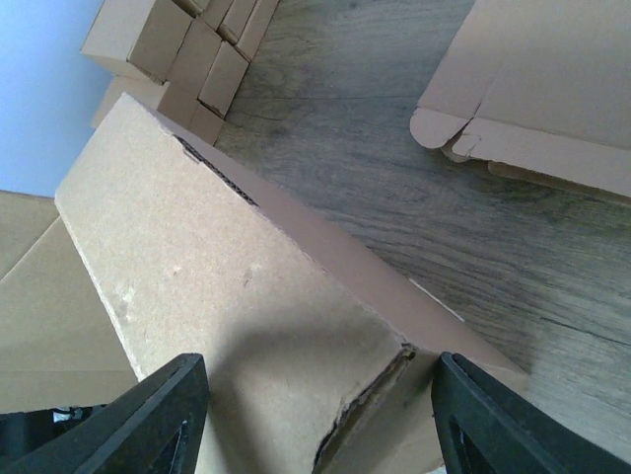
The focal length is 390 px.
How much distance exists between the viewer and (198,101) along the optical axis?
0.541 meters

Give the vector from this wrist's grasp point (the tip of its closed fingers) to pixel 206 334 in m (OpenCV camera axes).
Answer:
(-0.030, -0.009, 0.006)

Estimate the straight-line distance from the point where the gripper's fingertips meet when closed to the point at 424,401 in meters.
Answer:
0.029

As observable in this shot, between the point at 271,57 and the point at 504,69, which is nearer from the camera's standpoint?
the point at 504,69

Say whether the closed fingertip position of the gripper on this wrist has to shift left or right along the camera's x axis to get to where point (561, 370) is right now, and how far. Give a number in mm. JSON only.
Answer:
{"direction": "right", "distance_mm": 174}

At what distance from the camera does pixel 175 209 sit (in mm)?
127

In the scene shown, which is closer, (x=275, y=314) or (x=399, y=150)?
(x=275, y=314)

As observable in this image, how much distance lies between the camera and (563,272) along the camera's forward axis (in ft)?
0.936

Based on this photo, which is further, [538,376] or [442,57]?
[442,57]

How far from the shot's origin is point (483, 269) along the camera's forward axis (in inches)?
12.50

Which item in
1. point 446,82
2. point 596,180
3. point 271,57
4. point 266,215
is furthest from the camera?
point 271,57

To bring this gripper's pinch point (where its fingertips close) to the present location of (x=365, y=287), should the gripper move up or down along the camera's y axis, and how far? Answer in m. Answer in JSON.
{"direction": "up", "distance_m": 0.020}

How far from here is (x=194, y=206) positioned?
12.2 cm

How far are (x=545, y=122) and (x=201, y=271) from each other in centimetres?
32.2

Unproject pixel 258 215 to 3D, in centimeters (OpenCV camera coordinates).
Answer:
(-1.5, -0.6, 10.6)

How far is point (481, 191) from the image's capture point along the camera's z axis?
1.104ft

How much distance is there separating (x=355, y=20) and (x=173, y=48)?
0.237 meters

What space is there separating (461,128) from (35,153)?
676 millimetres

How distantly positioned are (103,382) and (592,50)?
48.5 centimetres

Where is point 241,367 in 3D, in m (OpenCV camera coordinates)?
(-0.017, 0.031, 0.092)

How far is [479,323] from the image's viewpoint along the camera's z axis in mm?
308

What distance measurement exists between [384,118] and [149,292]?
0.356 meters

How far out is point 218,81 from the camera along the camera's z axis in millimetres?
555

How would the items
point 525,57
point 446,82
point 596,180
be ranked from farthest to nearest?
1. point 446,82
2. point 525,57
3. point 596,180

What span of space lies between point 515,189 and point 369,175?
0.143 metres

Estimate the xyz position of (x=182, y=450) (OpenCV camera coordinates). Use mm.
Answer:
(-29, 47, 84)

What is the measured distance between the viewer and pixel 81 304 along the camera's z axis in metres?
0.244
